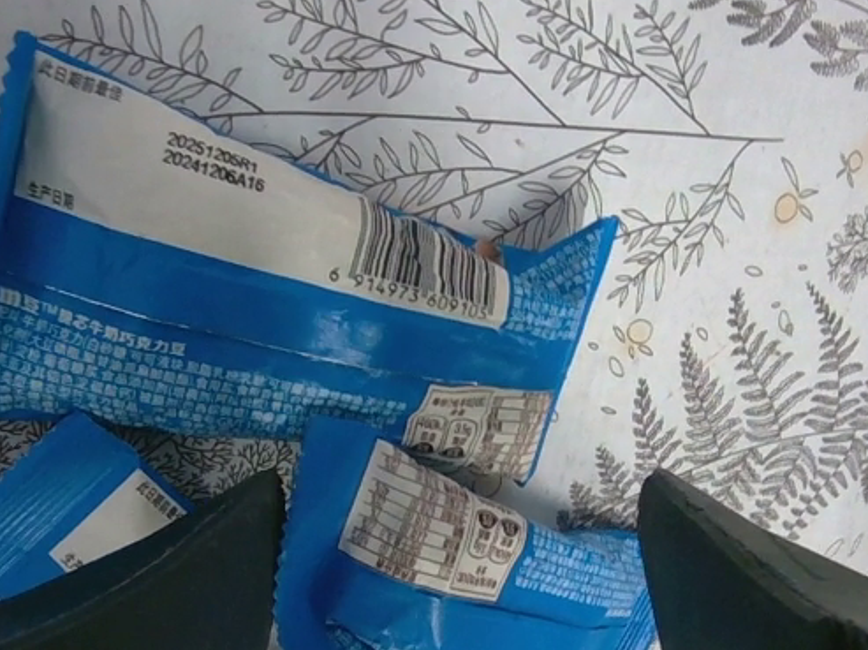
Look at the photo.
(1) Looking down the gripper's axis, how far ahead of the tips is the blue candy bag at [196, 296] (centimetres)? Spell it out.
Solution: One centimetre.
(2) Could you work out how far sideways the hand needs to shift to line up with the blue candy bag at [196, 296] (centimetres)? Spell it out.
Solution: Left four centimetres.
